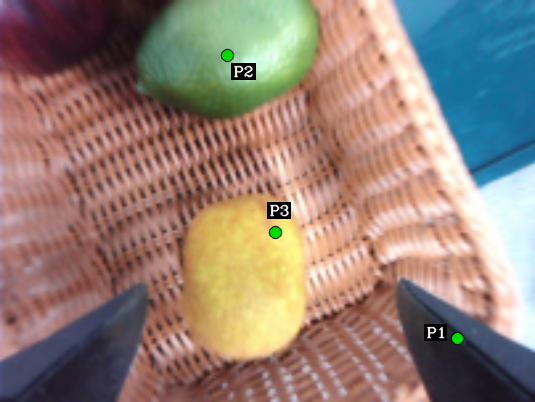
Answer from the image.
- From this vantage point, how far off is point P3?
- ~15.4 cm
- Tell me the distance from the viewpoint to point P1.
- ~8.7 cm
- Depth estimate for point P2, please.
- ~15.3 cm
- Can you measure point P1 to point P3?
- ~8.1 cm
